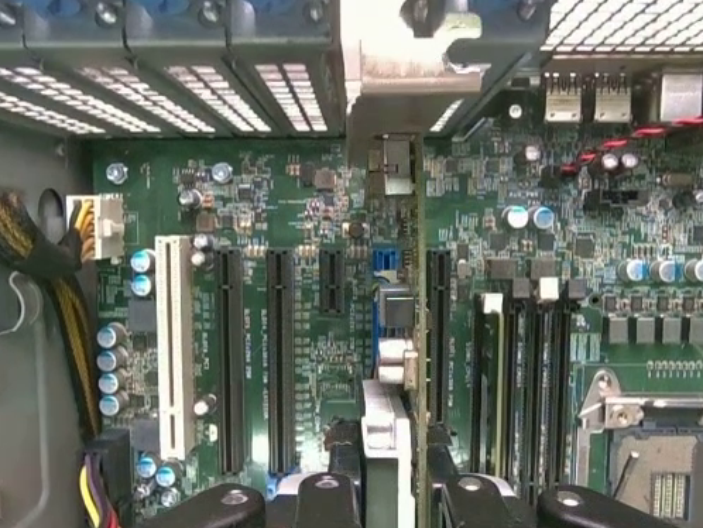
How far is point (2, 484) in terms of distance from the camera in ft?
0.580

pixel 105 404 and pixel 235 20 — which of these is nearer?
pixel 235 20

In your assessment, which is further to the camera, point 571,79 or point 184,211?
point 184,211

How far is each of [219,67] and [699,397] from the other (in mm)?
218

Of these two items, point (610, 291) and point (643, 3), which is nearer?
point (643, 3)

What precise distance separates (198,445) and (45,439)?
0.183 feet

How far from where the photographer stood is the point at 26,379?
190 millimetres

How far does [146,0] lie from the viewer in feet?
0.333

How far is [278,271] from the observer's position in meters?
0.215

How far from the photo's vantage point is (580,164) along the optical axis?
0.636 ft

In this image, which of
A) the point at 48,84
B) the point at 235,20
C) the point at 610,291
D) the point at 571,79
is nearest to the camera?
the point at 235,20

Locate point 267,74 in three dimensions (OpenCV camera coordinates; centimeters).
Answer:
(-2.0, -4.5, 13.2)

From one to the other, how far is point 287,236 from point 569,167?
0.355ft

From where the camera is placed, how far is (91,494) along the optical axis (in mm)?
196

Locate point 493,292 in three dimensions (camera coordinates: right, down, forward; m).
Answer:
(0.056, 0.012, 0.220)

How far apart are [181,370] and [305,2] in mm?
150

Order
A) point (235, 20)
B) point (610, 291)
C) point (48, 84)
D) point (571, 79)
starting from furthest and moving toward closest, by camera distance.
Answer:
point (610, 291), point (571, 79), point (48, 84), point (235, 20)

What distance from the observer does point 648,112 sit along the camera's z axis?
197mm

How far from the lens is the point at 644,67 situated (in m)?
0.188

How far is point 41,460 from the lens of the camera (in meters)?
0.198

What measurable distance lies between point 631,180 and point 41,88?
20.4cm

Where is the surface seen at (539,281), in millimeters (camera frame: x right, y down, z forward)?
(69, 6, 202)

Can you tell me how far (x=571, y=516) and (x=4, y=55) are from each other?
14.1 centimetres
